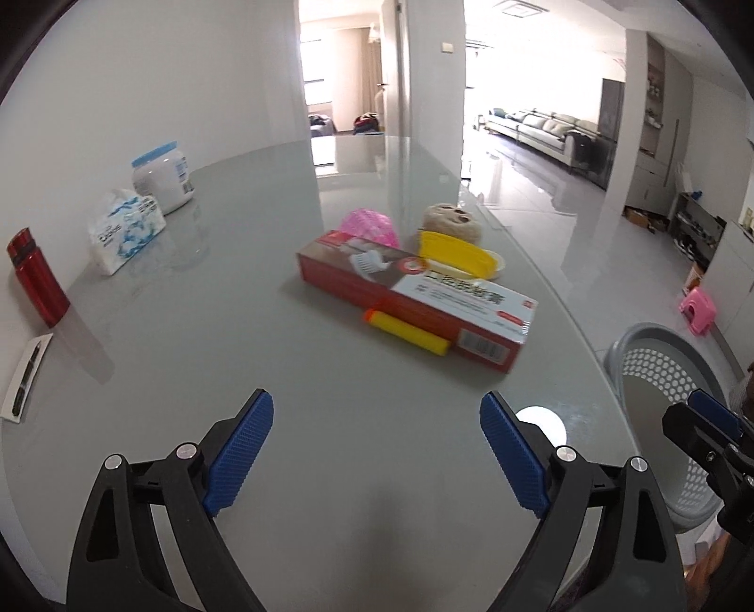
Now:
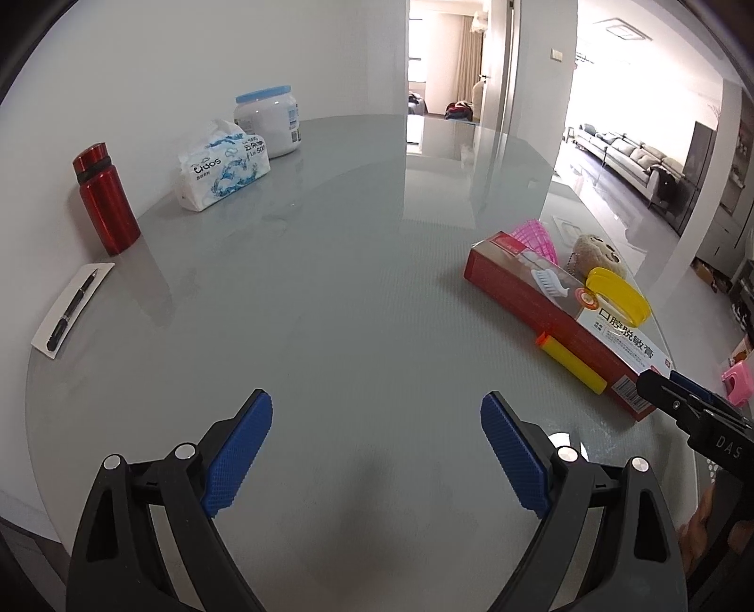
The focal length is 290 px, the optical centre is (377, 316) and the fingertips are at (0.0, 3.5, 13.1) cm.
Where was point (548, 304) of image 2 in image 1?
[364, 281]
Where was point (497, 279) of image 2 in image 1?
[323, 273]
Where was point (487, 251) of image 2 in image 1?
[309, 251]
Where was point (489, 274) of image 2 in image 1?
[316, 271]
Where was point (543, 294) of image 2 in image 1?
[358, 274]
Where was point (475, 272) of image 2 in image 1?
[308, 272]
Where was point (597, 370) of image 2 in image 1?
[434, 332]
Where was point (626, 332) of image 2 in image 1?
[461, 286]
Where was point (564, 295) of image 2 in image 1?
[383, 269]
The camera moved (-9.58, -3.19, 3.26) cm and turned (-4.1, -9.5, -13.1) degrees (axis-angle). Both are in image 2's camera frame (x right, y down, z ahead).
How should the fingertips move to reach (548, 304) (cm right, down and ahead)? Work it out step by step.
In image 1: (364, 281)
Lens distortion: too large to triangulate
Depth ≈ 19.7 cm
Right of the camera ≈ 13.3 cm
Down from the camera ≈ -0.9 cm
Offset = (right, down, depth) - fingertips = (13.3, -0.9, 19.7) - (0.0, 3.5, 13.1) = (13.3, -4.4, 6.6) cm
If I closed now, would that point be between the fingertips? no
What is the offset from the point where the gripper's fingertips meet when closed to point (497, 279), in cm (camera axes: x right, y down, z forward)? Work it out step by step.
In image 1: (323, 273)
Lens distortion: too large to triangulate
Depth ≈ 23.1 cm
Right of the camera ≈ 10.3 cm
Down from the camera ≈ -3.2 cm
Offset = (right, down, depth) - fingertips = (10.3, -3.2, 23.1) - (0.0, 3.5, 13.1) = (10.3, -6.7, 10.0) cm
If I closed now, would that point be between the fingertips? no
